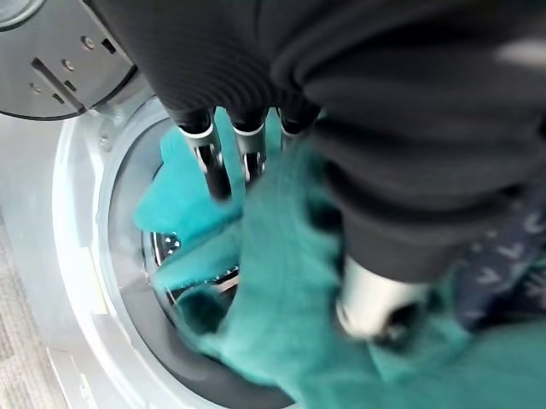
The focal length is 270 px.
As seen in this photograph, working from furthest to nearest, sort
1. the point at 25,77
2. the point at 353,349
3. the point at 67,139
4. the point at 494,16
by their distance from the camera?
1. the point at 67,139
2. the point at 25,77
3. the point at 353,349
4. the point at 494,16

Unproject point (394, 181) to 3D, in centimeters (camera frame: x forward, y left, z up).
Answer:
(5.9, -2.5, 0.9)

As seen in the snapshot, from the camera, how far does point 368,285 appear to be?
0.09m

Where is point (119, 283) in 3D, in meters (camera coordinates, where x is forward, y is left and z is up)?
(0.333, 0.199, -0.079)

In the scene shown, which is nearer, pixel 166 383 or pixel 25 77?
pixel 25 77

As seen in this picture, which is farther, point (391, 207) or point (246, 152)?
point (246, 152)

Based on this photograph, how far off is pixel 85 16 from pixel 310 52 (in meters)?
0.21

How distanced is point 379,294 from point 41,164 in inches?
15.10

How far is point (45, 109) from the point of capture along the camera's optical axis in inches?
9.35

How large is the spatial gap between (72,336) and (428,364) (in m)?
0.42

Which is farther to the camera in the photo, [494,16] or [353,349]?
[353,349]

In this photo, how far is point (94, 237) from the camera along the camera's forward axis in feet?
1.05

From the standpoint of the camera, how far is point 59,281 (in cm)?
33.1

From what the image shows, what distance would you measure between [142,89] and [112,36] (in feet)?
0.15

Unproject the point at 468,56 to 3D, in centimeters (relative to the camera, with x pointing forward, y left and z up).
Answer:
(4.1, -2.9, 2.5)

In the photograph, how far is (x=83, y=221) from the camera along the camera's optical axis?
1.038 feet

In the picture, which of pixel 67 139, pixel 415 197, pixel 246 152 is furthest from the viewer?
pixel 67 139

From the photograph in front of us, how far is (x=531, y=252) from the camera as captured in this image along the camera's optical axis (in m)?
0.08

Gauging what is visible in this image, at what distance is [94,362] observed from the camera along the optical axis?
34.6cm

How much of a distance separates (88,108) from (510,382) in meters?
0.32

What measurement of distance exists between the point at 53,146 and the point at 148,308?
213 millimetres

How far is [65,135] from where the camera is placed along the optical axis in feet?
0.92

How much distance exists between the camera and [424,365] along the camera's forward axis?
10.5 cm
